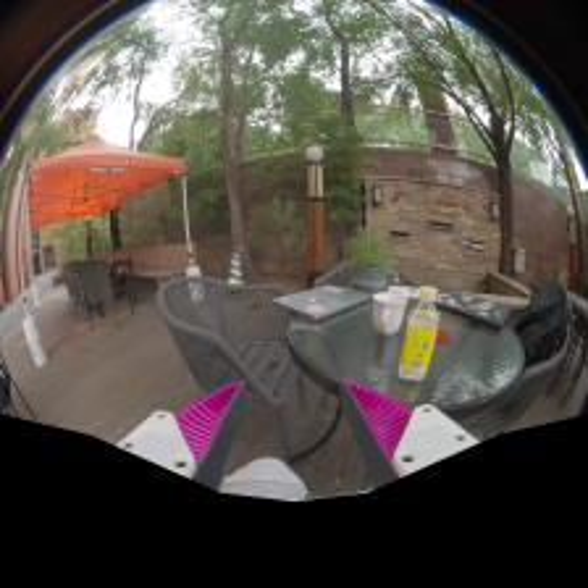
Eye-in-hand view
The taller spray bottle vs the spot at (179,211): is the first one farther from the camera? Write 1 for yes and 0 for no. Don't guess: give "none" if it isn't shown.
none
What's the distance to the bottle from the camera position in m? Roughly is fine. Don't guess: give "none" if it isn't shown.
0.4 m
